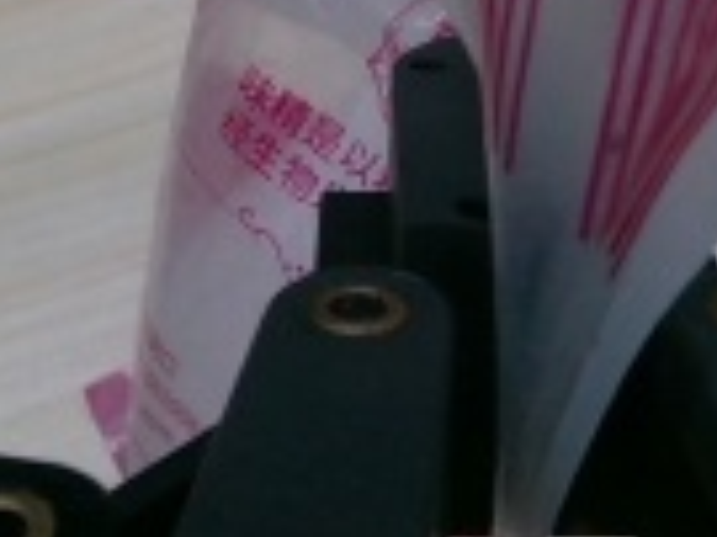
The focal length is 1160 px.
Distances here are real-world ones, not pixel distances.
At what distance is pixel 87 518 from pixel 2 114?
242mm

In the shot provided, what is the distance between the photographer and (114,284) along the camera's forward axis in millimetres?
265

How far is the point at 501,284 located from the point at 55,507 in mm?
37

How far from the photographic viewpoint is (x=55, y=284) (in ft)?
0.871

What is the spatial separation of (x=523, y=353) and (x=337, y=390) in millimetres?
21

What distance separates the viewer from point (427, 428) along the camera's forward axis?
0.067 metres

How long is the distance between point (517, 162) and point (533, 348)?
0.045 feet

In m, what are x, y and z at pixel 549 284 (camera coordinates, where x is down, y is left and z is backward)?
(0.001, -0.014, -0.084)

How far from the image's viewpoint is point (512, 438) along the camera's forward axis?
87mm

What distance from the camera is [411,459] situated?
2.53 inches

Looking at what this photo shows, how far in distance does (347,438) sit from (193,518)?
0.010 m

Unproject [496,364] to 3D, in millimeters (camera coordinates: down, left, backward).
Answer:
(7, -10, -87)

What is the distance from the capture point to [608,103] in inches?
3.07

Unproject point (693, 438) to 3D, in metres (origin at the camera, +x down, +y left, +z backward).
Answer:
(0.010, -0.021, -0.071)

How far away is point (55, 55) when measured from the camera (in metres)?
0.297

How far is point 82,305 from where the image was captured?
26.3cm

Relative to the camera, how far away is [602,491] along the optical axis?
0.281 feet
